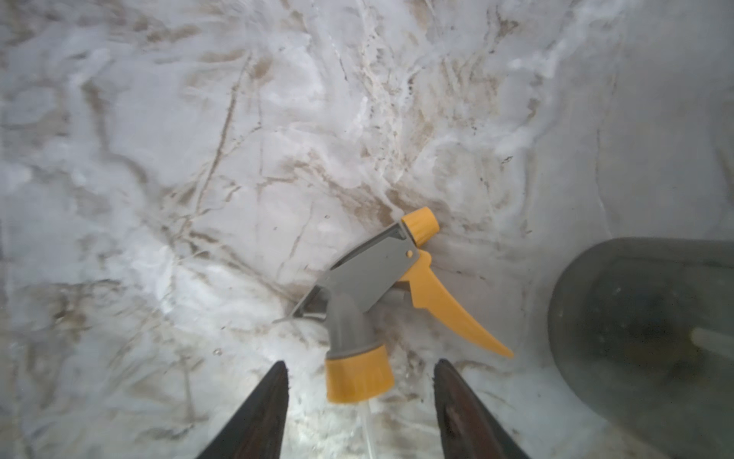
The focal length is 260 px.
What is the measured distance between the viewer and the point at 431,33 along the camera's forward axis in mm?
145

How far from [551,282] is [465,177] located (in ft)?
0.219

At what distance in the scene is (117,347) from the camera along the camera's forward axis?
0.140m

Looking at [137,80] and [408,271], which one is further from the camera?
[137,80]

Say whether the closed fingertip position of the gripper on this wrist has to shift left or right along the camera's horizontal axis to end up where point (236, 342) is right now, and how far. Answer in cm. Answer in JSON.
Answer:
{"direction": "left", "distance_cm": 6.7}

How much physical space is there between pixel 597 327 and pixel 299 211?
14.5cm

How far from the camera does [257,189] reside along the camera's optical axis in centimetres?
14.3

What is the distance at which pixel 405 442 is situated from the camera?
13.0cm

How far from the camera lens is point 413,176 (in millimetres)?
140

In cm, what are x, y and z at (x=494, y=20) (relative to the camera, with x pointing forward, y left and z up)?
(14.4, -7.4, 10.9)

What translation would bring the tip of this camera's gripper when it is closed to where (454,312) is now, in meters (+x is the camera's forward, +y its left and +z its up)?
(0.021, -0.041, 0.015)

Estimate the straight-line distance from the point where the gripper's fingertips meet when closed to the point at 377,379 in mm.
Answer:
16

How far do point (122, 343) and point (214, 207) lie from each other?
0.085 meters

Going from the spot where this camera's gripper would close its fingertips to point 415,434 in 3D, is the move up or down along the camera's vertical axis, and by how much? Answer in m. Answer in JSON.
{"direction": "down", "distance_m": 0.047}

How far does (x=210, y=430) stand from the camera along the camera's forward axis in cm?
13.5

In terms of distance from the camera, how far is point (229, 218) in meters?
0.142

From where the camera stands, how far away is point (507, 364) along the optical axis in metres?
0.131

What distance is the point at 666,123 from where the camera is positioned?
136 millimetres

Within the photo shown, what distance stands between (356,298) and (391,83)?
11.0 cm

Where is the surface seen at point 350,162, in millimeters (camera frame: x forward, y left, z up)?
(142, 6, 33)

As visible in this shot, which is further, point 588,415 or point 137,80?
point 137,80

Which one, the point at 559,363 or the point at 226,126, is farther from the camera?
the point at 226,126

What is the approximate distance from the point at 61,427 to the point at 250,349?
11.0 cm

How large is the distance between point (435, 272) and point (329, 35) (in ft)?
0.451

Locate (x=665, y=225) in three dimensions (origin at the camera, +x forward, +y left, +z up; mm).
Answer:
(133, -157, 1)
